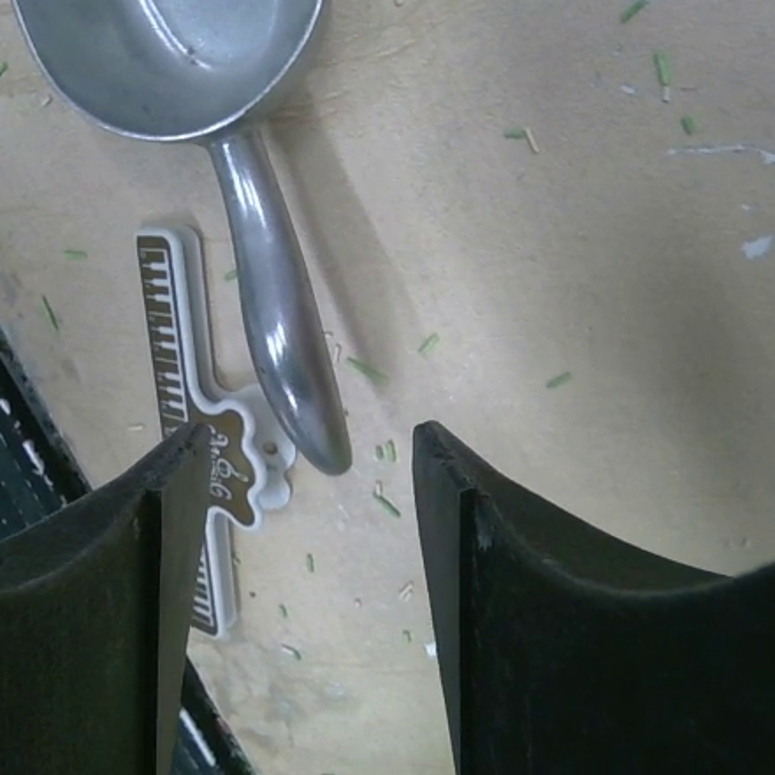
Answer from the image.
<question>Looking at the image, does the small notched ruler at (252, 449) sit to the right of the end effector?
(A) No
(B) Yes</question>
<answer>(A)</answer>
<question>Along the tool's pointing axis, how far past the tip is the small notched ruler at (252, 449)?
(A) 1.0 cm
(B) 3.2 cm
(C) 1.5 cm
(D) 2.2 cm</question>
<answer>(B)</answer>
